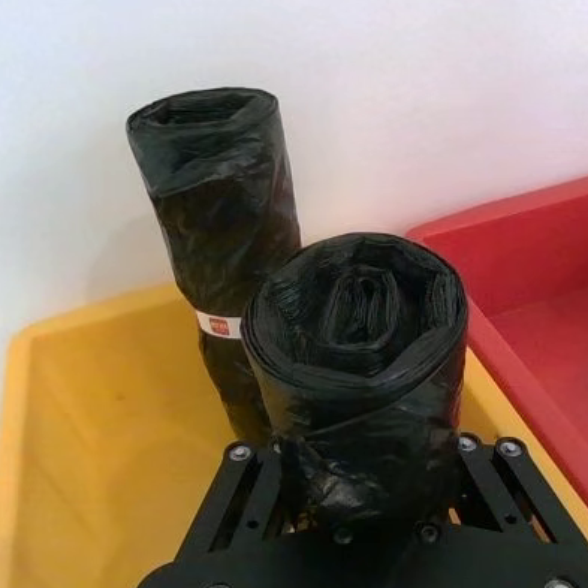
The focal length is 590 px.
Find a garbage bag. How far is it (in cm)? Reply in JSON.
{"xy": [208, 147], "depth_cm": 17.6}
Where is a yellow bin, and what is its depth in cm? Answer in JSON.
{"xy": [115, 431], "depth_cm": 29.8}
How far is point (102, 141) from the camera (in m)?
0.233
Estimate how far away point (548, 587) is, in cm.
10.4
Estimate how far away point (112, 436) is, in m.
0.296
